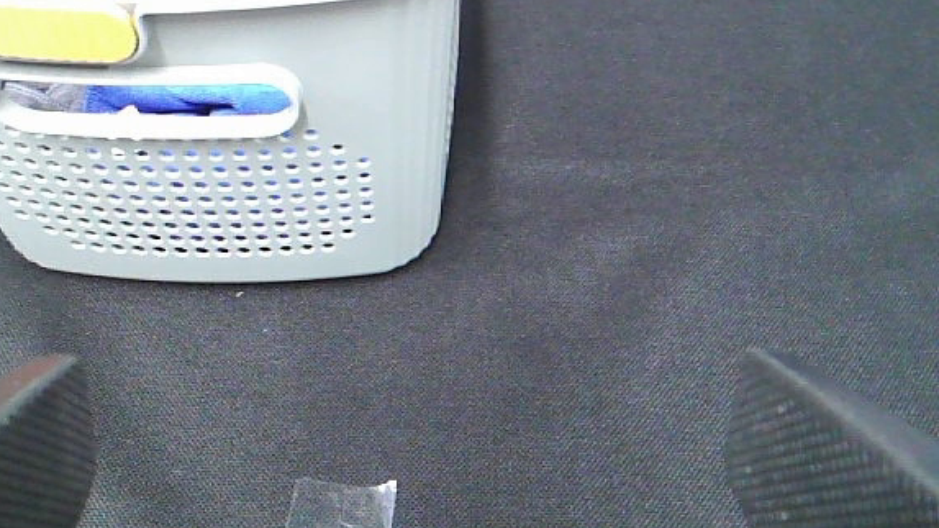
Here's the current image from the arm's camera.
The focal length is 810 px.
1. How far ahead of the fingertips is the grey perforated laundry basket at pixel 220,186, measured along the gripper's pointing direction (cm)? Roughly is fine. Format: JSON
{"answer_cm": 23}
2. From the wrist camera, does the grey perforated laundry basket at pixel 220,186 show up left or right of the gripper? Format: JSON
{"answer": "left"}
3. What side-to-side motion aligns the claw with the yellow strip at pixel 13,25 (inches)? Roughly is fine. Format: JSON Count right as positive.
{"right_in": -5}
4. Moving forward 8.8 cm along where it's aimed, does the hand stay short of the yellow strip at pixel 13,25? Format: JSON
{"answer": true}
